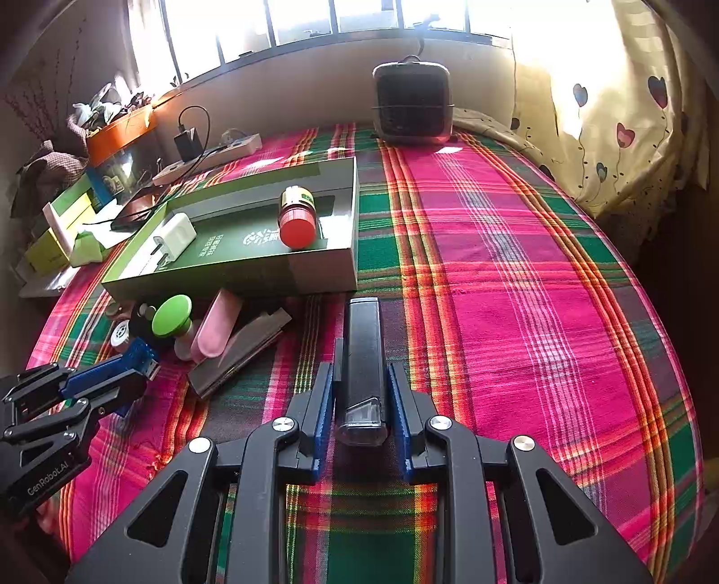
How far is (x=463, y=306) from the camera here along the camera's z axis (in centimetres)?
16.1

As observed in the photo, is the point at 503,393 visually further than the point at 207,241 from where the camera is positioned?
No

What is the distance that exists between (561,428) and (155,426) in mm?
233

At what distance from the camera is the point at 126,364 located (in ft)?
0.428

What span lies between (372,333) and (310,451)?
60 millimetres

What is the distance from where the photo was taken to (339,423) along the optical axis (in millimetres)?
95

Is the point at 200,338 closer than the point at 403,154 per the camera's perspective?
Yes

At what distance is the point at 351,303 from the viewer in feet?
0.433

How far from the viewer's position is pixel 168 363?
6.19 inches

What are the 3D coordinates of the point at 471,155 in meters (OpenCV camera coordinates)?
(0.160, -0.205, 0.326)

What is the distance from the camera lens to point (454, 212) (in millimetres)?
227

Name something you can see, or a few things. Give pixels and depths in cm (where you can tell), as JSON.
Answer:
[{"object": "plaid cloth", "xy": [517, 292], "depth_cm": 16.1}, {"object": "curtain", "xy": [607, 112]}, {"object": "small heater", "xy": [411, 106], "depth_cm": 31.4}, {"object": "pink case", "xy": [216, 330], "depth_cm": 14.7}]

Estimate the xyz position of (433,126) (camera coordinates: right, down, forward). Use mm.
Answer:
(110, -252, 329)

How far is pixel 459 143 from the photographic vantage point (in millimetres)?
363

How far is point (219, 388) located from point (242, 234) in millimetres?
156

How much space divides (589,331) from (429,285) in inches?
4.62

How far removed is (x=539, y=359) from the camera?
0.129 meters

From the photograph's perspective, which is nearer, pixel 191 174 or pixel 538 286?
pixel 538 286
